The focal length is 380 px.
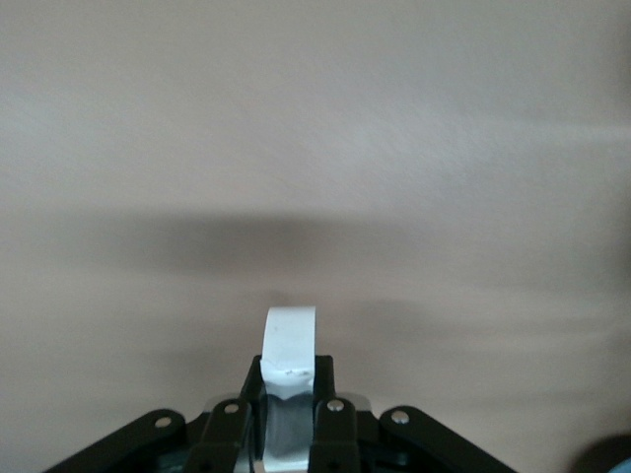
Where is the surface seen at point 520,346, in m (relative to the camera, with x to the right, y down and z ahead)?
(0.100, 0.054, 0.188)

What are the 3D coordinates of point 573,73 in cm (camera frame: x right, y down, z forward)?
(11.6, -7.5, 17.1)

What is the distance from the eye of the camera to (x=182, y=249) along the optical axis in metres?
0.188

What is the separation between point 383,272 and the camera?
18.6 cm

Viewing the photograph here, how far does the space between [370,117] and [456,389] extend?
141 millimetres

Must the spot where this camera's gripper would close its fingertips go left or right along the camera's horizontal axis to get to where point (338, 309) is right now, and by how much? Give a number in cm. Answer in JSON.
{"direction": "right", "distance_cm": 2.1}

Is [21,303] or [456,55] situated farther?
[21,303]

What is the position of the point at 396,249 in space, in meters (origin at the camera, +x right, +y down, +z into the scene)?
(0.038, 0.006, 0.184)

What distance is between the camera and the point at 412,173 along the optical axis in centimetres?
18.0

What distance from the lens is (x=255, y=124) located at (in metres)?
0.179

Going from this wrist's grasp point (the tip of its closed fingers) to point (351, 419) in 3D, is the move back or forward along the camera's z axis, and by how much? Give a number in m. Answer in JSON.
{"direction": "back", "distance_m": 0.054}

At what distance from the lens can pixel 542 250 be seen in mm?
182

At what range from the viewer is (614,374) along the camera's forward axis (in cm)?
18.6

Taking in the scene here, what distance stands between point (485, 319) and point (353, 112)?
119 millimetres

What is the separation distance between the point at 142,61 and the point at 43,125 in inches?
2.27

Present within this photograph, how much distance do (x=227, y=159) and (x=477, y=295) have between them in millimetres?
138

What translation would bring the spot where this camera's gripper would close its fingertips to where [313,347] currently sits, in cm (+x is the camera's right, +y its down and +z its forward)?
(0.9, -1.9, -2.1)

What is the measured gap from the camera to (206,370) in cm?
19.4

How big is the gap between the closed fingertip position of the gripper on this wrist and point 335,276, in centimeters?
5.1

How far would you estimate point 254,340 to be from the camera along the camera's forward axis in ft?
0.630

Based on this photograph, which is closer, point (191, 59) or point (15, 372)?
point (191, 59)

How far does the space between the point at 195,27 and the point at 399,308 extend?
0.164m

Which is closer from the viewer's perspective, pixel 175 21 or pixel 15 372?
pixel 175 21

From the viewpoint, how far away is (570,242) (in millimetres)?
181

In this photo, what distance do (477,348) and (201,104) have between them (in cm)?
17.9
